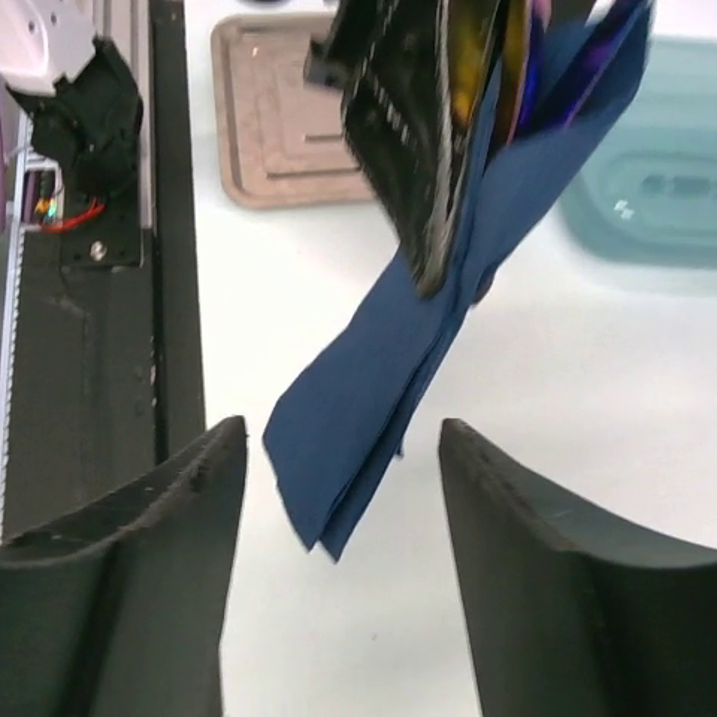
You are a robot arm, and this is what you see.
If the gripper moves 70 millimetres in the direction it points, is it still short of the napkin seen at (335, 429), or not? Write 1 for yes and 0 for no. 0
